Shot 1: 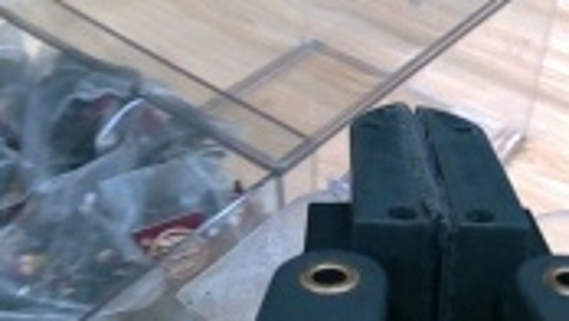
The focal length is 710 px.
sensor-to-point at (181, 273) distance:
20.3 centimetres
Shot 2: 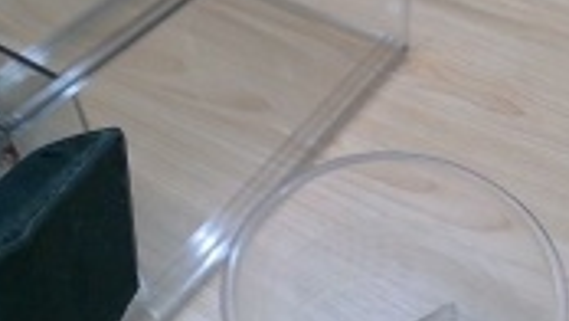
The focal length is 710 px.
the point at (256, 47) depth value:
22.6 centimetres
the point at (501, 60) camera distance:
32.6 centimetres
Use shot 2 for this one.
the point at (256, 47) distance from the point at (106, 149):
14.0 centimetres
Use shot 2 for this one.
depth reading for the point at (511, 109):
30.4 centimetres
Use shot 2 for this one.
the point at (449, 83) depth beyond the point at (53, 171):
23.3 centimetres
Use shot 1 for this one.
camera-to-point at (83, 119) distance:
23.6 centimetres
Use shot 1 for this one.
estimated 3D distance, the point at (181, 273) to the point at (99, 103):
6.7 centimetres
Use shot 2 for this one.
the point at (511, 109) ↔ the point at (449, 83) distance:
3.1 centimetres
